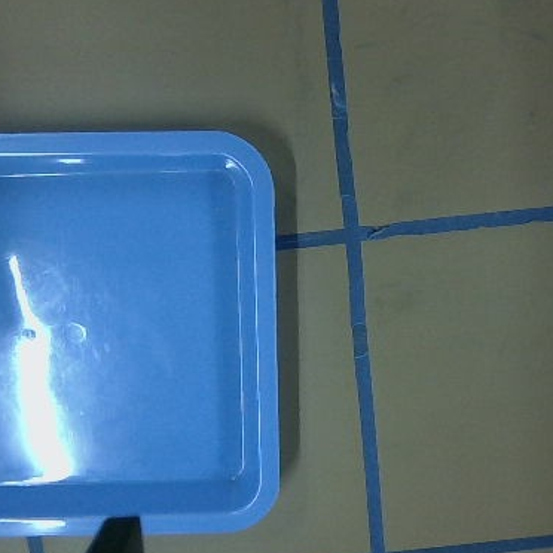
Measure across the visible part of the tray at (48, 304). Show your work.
Real size ≈ 26.3 cm
Edge pixels: (43, 134), (49, 532)
Size in the image = √((49 - 43)² + (532 - 134)²) = 398 px
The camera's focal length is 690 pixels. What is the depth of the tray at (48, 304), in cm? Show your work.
Distance from the camera = focal length × real size / size in the image = 690 × 26.3 / 398 = 45.6 cm
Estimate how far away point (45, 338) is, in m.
0.472
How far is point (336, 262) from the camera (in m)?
0.467
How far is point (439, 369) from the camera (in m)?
0.482
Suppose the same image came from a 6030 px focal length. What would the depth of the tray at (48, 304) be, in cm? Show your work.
Distance from the camera = focal length × real size / size in the image = 6030 × 26.3 / 398 = 398.5 cm
